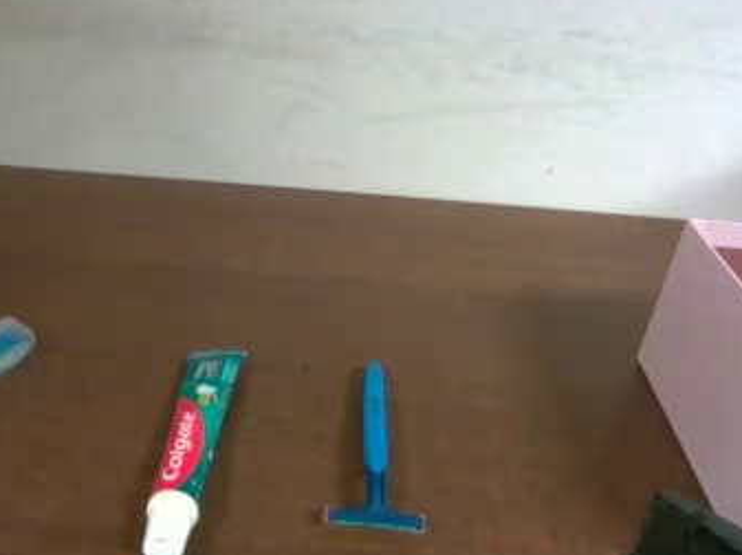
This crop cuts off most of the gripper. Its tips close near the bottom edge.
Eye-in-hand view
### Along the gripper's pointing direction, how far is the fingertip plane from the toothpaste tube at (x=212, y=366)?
Depth-wise, along the approach, the toothpaste tube at (x=212, y=366) lies in front of the fingers by 25.0 cm.

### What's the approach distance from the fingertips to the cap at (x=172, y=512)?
The remaining forward travel before the fingers are even with the cap at (x=172, y=512) is 14.5 cm.

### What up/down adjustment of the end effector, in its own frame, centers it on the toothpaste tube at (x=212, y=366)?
The gripper's vertical error to the toothpaste tube at (x=212, y=366), expressed in its own frame, is 13.5 cm down.

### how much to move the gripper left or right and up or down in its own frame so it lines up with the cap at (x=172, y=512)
To line the gripper up with the cap at (x=172, y=512) in its own frame, it should move 4.9 cm to the left and 13.6 cm down.

